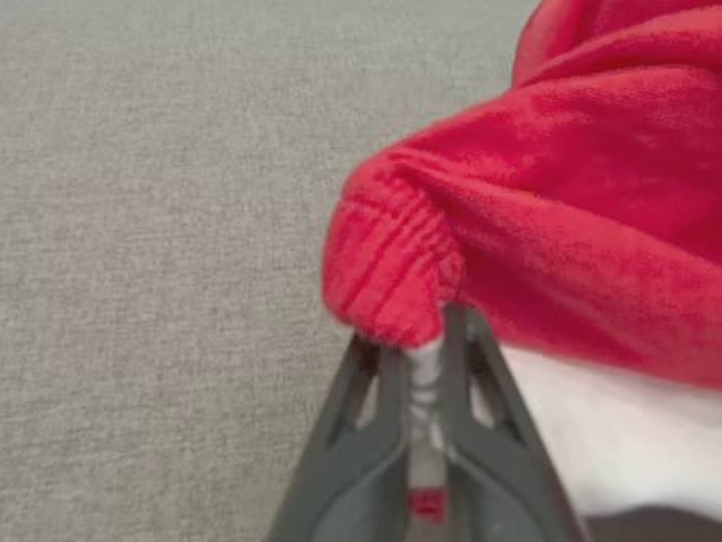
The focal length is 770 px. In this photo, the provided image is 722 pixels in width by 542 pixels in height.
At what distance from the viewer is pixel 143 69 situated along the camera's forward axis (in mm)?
280

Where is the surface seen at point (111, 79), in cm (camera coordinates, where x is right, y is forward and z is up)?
(-8.5, 27.4, 6.6)

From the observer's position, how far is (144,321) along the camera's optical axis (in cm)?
18.3

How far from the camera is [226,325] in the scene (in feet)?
0.596

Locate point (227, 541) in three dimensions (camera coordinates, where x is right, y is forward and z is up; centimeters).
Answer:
(-2.4, 14.4, -4.9)

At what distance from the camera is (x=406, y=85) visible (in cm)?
26.6

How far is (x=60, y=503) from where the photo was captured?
15.0 cm

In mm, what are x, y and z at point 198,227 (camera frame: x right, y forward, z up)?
(-42, 208, 12)

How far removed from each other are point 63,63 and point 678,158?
9.04 inches

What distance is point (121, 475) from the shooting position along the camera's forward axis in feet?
0.505

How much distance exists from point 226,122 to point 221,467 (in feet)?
0.420

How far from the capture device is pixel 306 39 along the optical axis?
0.993ft

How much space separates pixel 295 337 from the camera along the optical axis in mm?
178

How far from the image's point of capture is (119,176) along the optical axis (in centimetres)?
22.5
